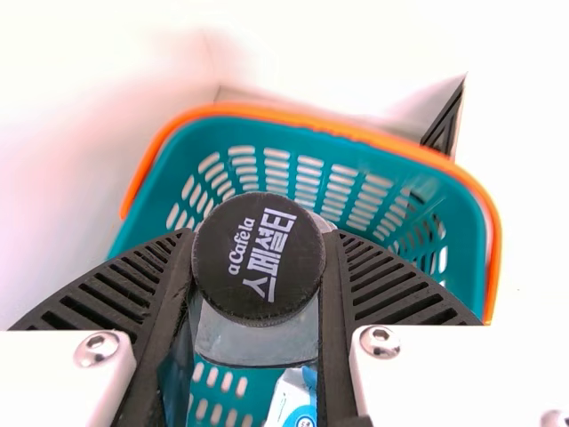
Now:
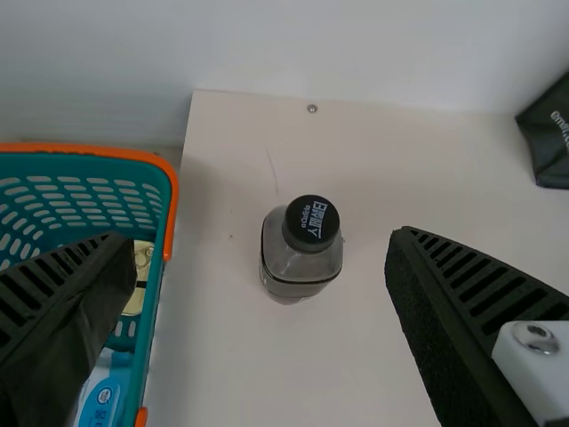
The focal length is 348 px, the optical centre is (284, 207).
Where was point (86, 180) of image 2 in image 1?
[332, 167]
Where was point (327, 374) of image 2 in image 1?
out of view
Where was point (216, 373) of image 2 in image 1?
out of view
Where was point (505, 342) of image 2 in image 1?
on the gripper
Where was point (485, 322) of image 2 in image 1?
on the gripper
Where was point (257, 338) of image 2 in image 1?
out of view
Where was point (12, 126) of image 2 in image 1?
[217, 72]
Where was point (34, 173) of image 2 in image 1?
[276, 148]
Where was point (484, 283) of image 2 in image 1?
on the gripper
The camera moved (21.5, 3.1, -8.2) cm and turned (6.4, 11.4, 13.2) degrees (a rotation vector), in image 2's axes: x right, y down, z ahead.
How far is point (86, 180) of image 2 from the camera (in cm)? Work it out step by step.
Match in image 1: (332, 167)
Lens distortion: small
With the camera's turn undone = (332, 167) rotated by (-6.4, -11.4, -13.2) degrees = (257, 204)
Shift in x = 257 - 86 = 171 px
Pixels from centre = 257 - 284 = -27 px
Depth = (focal length * move right - pixels from centre * move ahead) / shift = (348 * 21.5 - (-27) * (-8.2)) / 171 = (7482 - 221.4) / 171 = 7260.6 / 171 = 42.5 cm
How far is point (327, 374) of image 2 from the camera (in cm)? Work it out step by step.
Match in image 1: out of view, so can't triangulate
Estimated depth ~ 35.2 cm
